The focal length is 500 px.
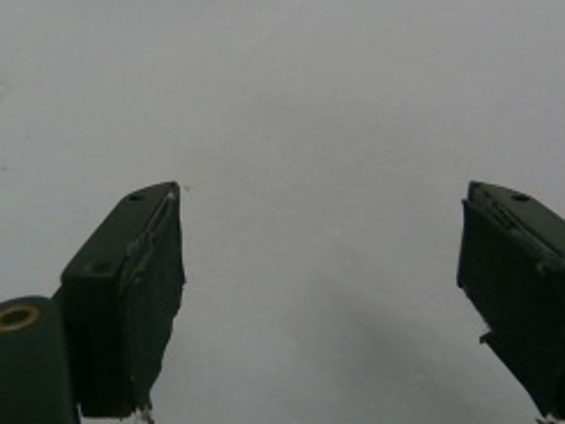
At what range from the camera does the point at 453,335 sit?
13.4cm

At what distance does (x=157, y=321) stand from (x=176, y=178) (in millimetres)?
86

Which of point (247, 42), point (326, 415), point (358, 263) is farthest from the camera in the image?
point (247, 42)

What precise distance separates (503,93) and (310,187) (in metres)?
0.08

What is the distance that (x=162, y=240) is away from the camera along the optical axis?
86mm

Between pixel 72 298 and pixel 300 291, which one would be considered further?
pixel 300 291

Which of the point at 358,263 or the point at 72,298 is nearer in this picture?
the point at 72,298

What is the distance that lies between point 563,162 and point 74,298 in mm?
154

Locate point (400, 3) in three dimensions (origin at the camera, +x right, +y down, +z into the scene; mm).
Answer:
(49, -86, 203)

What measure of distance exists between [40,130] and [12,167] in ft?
0.06

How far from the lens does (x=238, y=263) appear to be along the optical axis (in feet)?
0.48

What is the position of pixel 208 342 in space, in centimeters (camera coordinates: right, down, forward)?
(-2.0, 3.5, 13.5)

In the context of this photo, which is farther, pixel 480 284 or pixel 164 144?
pixel 164 144

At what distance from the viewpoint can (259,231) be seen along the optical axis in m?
0.15

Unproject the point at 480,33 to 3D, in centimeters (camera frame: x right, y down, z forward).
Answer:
(7.8, -7.0, 19.3)

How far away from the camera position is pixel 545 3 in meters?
0.20

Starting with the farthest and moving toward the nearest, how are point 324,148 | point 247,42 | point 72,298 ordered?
point 247,42
point 324,148
point 72,298

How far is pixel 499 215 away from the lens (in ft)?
0.28

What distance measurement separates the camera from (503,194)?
9.1cm

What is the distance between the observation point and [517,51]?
18.8 cm

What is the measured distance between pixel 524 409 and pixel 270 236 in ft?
0.26

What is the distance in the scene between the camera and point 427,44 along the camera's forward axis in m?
0.19

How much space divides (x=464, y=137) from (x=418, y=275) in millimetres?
54
